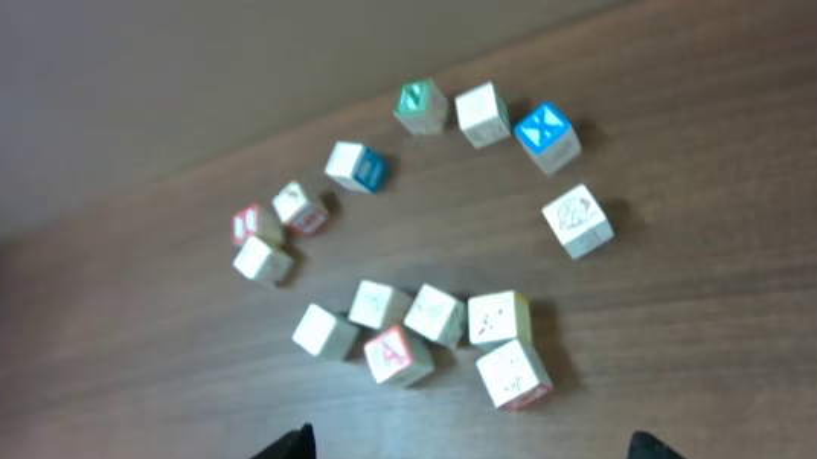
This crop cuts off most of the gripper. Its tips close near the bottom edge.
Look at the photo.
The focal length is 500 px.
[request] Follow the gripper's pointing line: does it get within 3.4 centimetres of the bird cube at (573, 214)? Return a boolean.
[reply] False
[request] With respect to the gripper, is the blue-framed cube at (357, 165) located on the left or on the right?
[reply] Left
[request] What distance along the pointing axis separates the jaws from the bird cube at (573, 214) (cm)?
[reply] 21.7 centimetres
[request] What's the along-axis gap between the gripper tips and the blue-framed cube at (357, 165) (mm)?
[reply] 327 millimetres
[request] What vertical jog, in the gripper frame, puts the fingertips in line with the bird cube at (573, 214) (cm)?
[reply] Down: 2.1 centimetres
